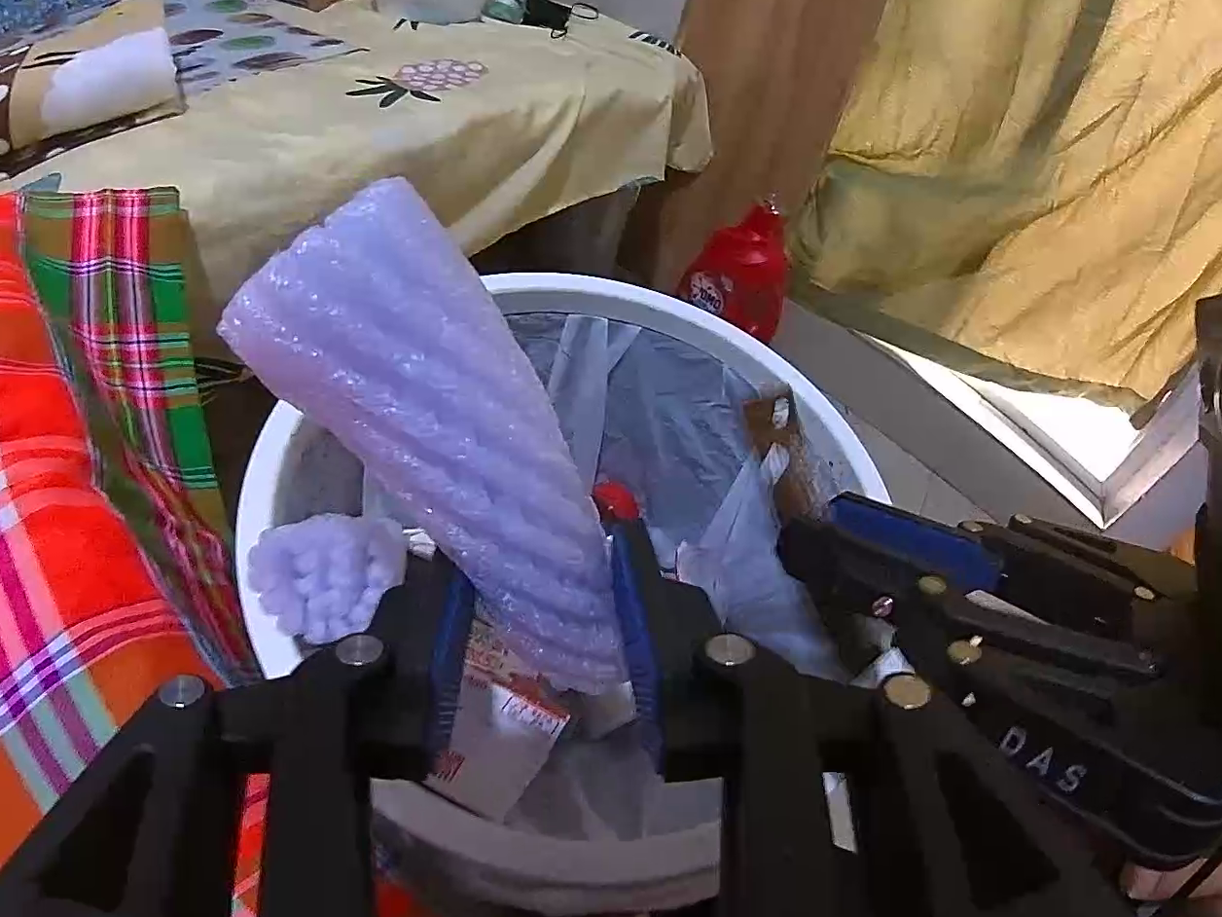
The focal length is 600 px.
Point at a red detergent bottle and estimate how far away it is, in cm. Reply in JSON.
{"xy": [737, 280], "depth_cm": 92.8}
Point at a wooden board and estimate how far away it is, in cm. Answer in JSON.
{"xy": [780, 25], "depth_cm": 74.3}
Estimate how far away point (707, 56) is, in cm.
84.1
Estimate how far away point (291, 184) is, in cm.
47.0
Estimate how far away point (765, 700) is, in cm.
6.4
